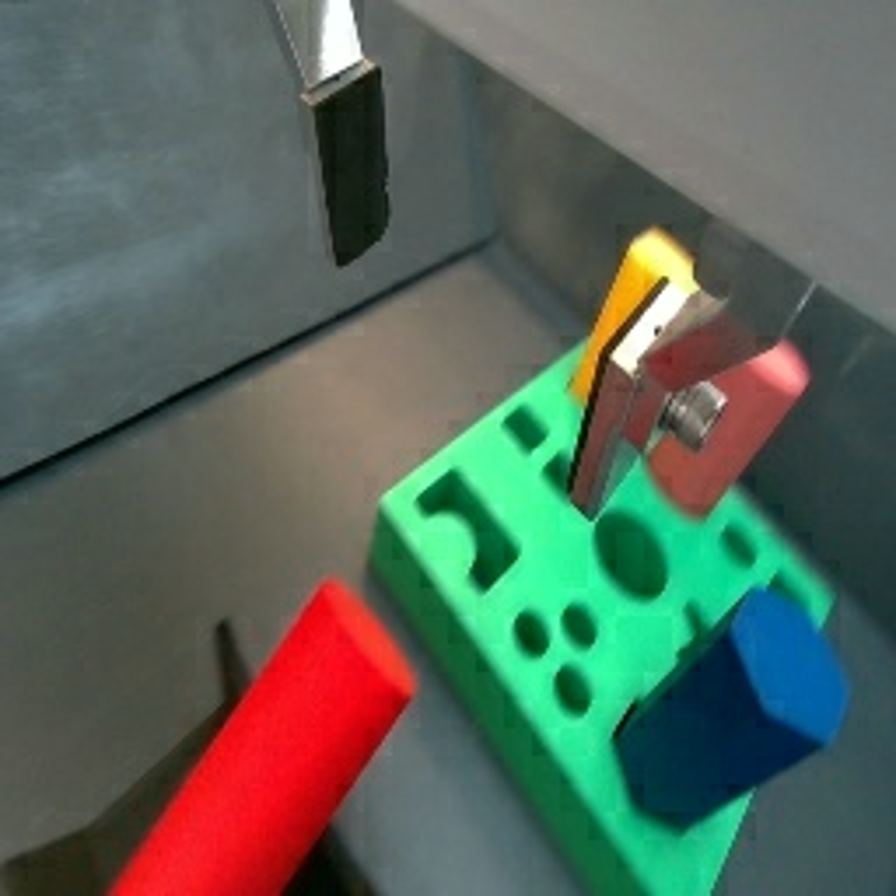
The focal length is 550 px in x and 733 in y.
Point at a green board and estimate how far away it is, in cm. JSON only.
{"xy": [547, 621], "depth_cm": 31.8}
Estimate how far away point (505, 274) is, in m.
0.573
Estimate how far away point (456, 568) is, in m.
0.321
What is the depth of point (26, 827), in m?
0.255
